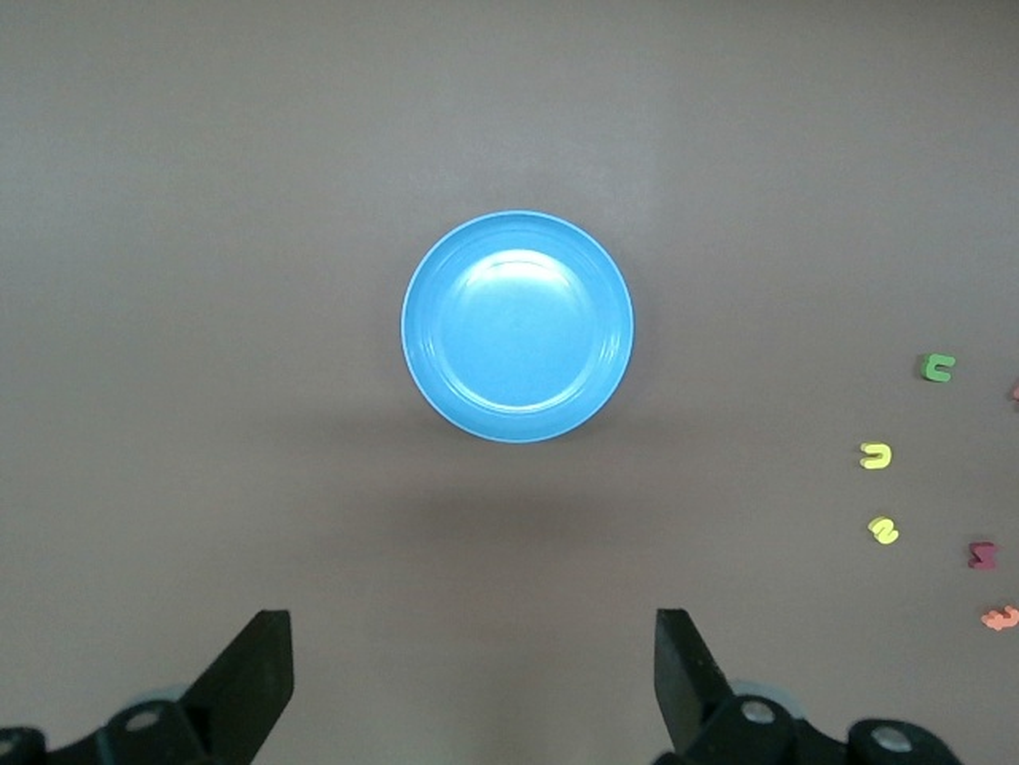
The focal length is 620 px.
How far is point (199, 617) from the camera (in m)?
0.588
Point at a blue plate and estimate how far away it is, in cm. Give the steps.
Position in the image: (518, 311)
Opposite edges: (517, 211), (517, 442)
Apparent size = 442 − 211 = 231 px
Physical size ≈ 19.5 cm
Distance = focal length × physical size / apparent size = 620 × 19.5 / 231 = 52.3 cm
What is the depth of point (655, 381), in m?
0.554
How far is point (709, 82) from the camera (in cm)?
51.2
